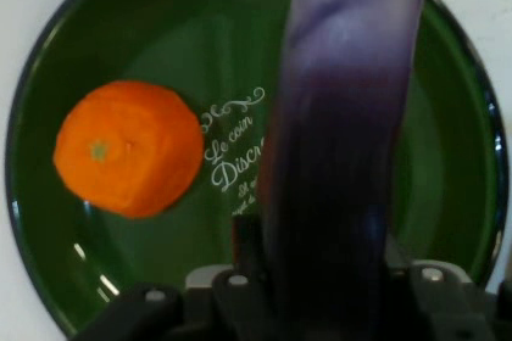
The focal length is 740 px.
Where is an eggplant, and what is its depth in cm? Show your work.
Position in the image: (346, 116)
Edge pixels: (279, 87), (404, 104)
Apparent size = sqrt((404 - 279)^2 + (104 - 87)^2) = 126 px
Real size: about 2.3 cm
Depth = focal length * real size / apparent size = 740 * 2.3 / 126 = 13.5 cm
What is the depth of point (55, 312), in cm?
36.4
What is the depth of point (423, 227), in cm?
32.9
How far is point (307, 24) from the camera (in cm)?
13.7
